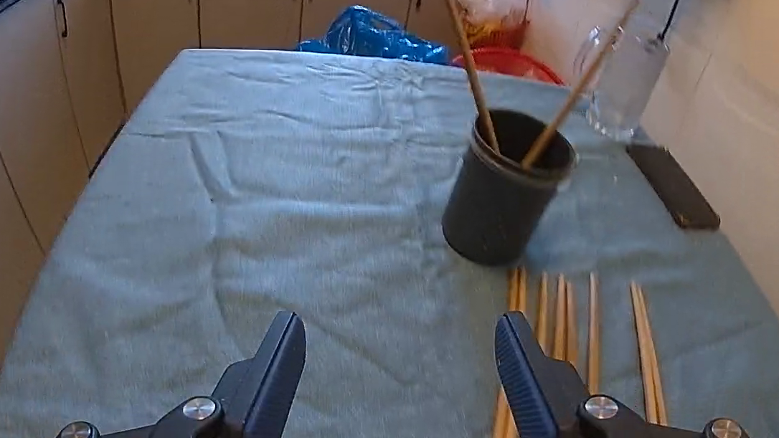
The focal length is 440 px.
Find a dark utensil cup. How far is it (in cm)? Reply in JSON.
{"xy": [498, 201], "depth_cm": 30.8}
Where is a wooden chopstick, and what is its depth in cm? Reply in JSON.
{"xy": [483, 113], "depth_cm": 31.3}
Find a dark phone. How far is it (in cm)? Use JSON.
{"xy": [686, 204], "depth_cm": 46.6}
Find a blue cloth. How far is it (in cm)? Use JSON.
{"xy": [260, 185], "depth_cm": 37.2}
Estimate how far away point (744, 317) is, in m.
0.345
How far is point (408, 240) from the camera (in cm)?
35.4
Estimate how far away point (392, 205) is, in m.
0.383
